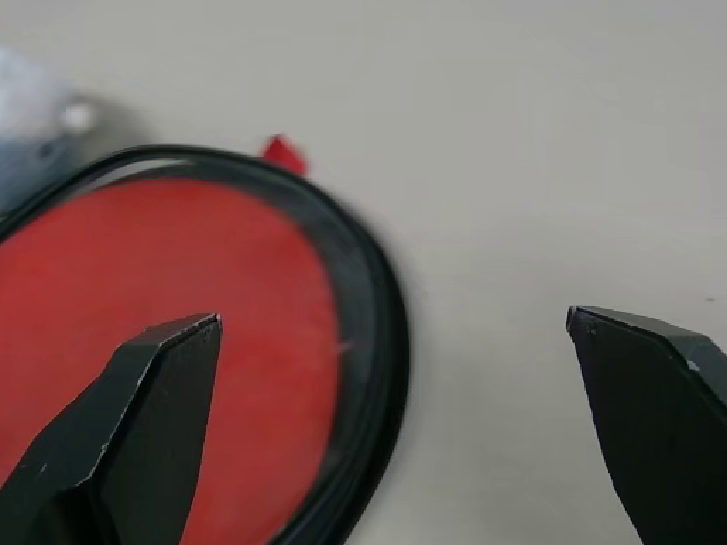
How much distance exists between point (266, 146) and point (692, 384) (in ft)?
0.69

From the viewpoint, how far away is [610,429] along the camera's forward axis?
92 millimetres

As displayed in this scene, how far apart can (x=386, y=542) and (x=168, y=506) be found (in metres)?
0.11

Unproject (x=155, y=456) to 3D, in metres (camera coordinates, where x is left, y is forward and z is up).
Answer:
(0.026, 0.069, -0.023)

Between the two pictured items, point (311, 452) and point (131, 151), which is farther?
point (131, 151)

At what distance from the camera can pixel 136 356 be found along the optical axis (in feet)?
0.24

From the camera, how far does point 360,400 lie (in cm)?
18.2

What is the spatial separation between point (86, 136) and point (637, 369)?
25.2 cm

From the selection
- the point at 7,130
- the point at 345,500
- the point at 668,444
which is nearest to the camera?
the point at 668,444

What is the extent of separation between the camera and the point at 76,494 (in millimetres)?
55

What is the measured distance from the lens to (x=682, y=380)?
0.07 meters

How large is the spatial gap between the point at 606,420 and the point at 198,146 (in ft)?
0.70

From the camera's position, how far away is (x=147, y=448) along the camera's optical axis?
0.07 meters

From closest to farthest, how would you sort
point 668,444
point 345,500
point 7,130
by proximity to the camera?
point 668,444
point 345,500
point 7,130

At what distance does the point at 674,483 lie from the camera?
0.08 meters

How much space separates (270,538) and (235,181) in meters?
0.14

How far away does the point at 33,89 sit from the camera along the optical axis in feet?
0.78

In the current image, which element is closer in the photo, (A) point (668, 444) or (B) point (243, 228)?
(A) point (668, 444)

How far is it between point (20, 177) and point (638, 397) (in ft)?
0.83

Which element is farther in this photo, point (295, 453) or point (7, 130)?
point (7, 130)

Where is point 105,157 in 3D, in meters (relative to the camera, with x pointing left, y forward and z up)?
(0.118, 0.246, 0.052)

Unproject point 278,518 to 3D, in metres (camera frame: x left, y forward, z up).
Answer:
(0.025, 0.163, -0.073)

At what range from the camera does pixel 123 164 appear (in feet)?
0.79
